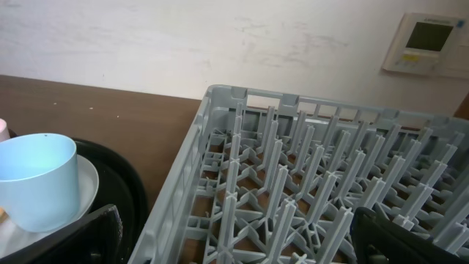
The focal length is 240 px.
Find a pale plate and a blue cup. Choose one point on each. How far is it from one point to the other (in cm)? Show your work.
Pale plate: pixel (17, 238), depth ≈ 24.2 cm
Blue cup: pixel (39, 193), depth ≈ 21.0 cm
Gap in the image plane ≈ 7.3 cm
Depth gap = 24.2 − 21.0 = 3.2 cm
Distance = √(gap in the image plane² + depth gap²) = √(7.3² + 3.2²) = 8.0 cm
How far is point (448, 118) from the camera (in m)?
0.430
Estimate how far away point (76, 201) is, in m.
0.253
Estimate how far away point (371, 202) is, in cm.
27.6
